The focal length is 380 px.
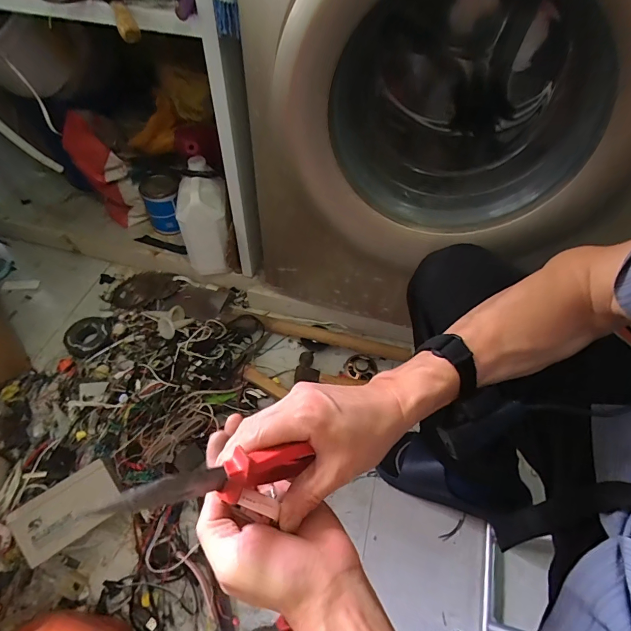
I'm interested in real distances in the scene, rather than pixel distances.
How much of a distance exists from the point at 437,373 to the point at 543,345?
0.341 ft

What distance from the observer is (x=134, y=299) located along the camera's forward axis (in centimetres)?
94.8

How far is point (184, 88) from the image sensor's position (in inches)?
33.73

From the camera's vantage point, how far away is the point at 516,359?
0.336m

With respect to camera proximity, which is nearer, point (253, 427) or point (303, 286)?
point (253, 427)

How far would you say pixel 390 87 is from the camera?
823 millimetres

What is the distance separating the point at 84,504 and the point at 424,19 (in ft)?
3.486

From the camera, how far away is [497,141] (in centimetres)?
88.3

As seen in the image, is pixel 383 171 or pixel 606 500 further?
pixel 383 171

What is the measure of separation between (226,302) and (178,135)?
408 mm

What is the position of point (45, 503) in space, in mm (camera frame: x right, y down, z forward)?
(-446, 310, 623)

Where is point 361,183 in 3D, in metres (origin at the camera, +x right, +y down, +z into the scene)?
(0.071, -0.206, 0.591)

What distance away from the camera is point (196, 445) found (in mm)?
728

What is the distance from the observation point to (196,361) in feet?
2.656

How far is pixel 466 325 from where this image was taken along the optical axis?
13.60 inches

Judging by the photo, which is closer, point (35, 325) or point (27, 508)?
point (27, 508)

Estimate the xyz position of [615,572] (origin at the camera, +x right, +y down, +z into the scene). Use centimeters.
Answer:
(25.4, 21.7, 31.9)

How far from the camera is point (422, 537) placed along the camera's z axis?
2.262 feet

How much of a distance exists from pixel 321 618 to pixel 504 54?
851 mm

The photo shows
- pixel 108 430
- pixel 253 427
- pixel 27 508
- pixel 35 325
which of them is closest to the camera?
pixel 253 427

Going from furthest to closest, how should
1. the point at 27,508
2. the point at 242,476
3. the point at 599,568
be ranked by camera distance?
the point at 27,508 → the point at 599,568 → the point at 242,476

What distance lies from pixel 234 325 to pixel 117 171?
0.500 meters

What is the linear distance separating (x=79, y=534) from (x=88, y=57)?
3.315ft
